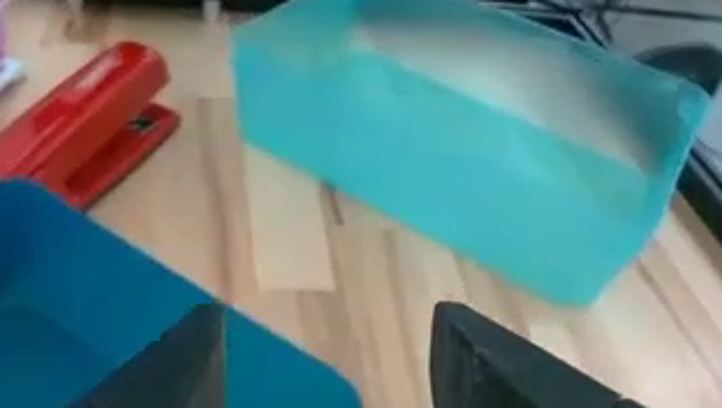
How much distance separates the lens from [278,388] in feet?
0.901

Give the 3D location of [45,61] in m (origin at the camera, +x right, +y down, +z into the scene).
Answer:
(-0.220, -0.099, 0.496)

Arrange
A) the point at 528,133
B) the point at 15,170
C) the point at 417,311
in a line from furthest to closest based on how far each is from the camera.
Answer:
the point at 528,133, the point at 417,311, the point at 15,170

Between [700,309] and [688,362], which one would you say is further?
[700,309]

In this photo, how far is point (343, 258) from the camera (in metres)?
0.408

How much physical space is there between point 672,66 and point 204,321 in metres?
0.563

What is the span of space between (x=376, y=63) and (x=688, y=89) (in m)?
0.214

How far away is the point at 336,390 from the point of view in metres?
0.262

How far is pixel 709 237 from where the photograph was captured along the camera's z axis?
49.5cm

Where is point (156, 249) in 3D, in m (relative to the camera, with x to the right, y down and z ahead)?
(-0.108, 0.024, 0.382)

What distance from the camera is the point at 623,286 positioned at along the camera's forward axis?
44.1cm

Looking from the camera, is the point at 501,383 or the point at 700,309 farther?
the point at 700,309

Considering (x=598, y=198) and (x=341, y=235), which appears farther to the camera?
(x=598, y=198)

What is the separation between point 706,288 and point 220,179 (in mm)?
287

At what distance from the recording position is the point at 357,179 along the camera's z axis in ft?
1.451

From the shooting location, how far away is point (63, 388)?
30.4 centimetres

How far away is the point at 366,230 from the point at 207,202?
0.302 ft

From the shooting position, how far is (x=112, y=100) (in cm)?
38.5

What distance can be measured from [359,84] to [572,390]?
0.487 m

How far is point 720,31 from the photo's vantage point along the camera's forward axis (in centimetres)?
301.6

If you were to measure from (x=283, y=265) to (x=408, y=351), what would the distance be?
0.079 meters

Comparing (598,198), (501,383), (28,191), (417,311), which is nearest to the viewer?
(501,383)

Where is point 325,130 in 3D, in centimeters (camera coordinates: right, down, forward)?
(-2.3, -4.2, 43.5)
